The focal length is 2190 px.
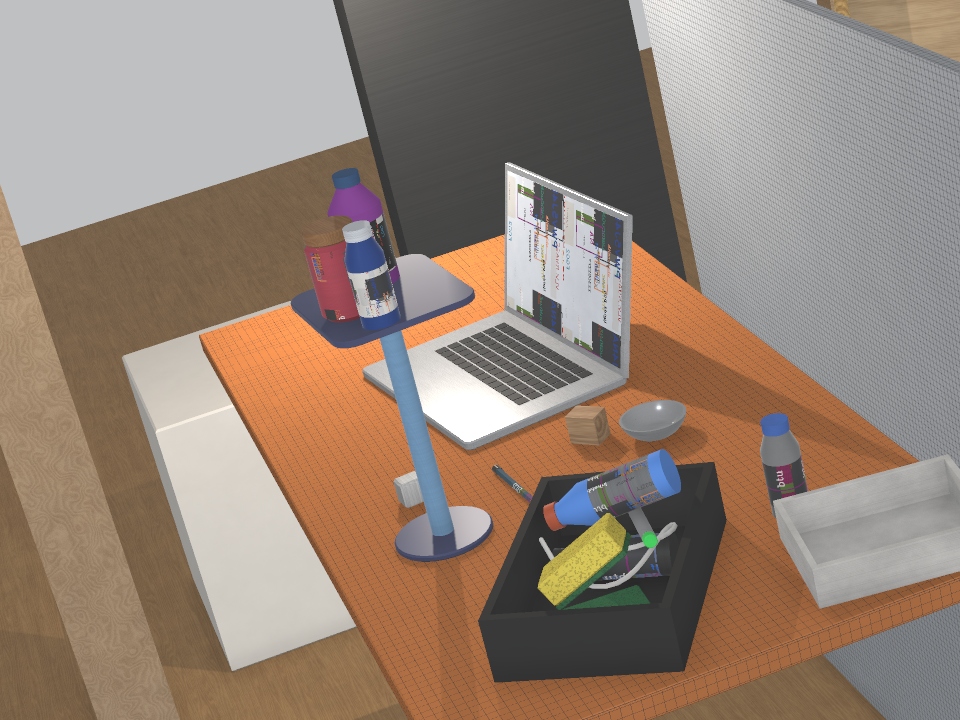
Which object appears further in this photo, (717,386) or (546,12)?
(546,12)

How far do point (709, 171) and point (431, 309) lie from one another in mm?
1089

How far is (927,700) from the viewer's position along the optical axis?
3182mm

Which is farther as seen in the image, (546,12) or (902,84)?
(546,12)

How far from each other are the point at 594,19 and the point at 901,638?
1.129m

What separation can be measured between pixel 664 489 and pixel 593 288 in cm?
57.1

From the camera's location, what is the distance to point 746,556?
2356mm

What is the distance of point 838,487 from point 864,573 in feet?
0.514

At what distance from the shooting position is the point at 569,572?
2209 millimetres

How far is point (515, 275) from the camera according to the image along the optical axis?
3.072 m

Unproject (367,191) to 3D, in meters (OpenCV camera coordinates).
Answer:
(-0.125, -0.188, 2.437)

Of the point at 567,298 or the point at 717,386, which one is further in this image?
the point at 567,298

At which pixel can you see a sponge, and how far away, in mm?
(584, 561), 2204 mm

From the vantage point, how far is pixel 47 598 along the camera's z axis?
174.53 inches

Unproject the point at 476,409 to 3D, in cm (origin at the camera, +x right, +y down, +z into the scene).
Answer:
(-0.5, 6.4, 283.2)

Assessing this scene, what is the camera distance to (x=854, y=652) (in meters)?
3.434

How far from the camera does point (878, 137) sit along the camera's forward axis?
105.79 inches

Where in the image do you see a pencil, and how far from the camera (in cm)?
(512, 483), 262.3 cm

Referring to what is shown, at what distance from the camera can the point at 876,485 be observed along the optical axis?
2.358 m
